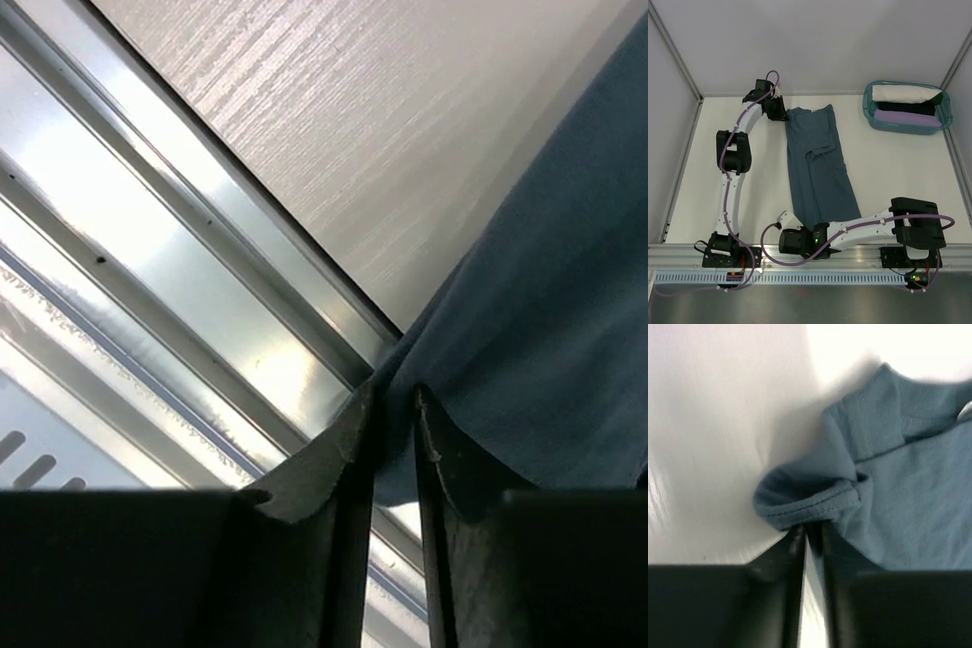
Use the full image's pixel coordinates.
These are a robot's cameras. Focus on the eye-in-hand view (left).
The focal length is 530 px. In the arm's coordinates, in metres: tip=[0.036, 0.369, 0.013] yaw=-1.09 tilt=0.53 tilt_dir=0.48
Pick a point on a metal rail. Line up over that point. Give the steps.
Metal rail: at (171, 268)
Going straight down, the gripper lands at: (391, 397)
Offset right in the picture ≈ -0.058 m
Offset up in the picture ≈ 0.037 m
Picture right, in the arm's axes = (cos(yaw), sin(yaw)) = (cos(-1.09), sin(-1.09)) = (0.462, -0.887)
Picture up, in the arm's axes = (-sin(yaw), cos(yaw)) = (0.887, 0.462)
Move = offset right × picture right + offset up × picture up = -0.058 × (0.462, -0.887) + 0.037 × (0.887, 0.462) = (0.006, 0.069) m
New position = tip + move = (0.036, 0.369) + (0.006, 0.069) = (0.042, 0.438) m
Distance to move = √(0.006² + 0.069²) = 0.069 m
Lined up already (within 0.02 m)? 0.069 ≥ 0.02, so no
